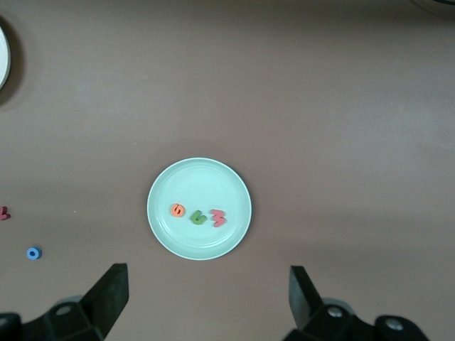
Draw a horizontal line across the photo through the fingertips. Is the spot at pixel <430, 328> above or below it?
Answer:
below
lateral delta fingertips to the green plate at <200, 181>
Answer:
4.2 cm left
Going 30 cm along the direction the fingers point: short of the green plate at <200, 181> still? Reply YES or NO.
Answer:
YES
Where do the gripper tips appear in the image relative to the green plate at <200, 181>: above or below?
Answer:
below
